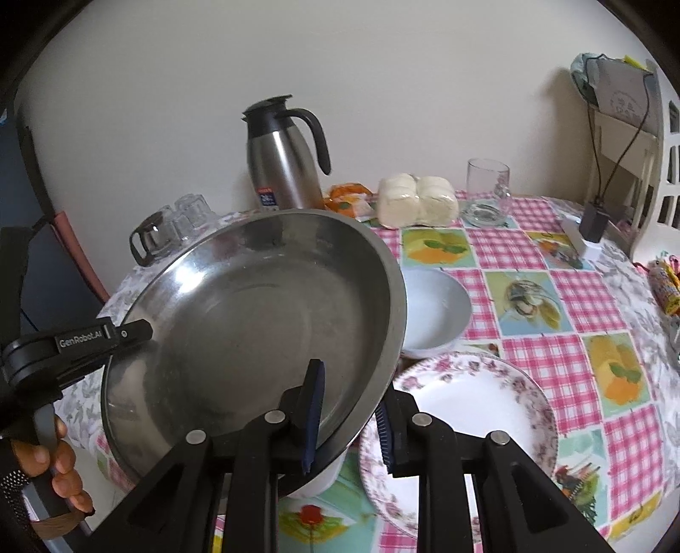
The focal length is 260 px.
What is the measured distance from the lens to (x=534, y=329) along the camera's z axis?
259mm

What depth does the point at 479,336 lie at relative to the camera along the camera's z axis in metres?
0.273

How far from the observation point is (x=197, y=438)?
63 millimetres

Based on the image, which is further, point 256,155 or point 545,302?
point 256,155

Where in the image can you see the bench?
(647, 206)

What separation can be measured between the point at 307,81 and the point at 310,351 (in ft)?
1.958

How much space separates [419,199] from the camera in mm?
410

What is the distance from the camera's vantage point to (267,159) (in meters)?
0.390

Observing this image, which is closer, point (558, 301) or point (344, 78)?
point (558, 301)

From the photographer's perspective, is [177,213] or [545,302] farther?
[177,213]

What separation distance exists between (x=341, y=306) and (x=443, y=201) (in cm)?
34.0

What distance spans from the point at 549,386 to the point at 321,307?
0.839 feet

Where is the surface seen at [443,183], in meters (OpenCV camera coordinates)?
(0.179, -0.211, 0.420)

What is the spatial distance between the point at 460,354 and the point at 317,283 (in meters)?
0.156

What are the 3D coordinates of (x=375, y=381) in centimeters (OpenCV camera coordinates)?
(1.2, 3.1, 9.4)

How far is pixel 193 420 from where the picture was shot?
0.443 ft

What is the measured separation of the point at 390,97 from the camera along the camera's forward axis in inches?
17.33

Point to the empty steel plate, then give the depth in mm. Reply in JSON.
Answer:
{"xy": [259, 323], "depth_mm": 168}

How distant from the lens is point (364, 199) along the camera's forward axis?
0.494m
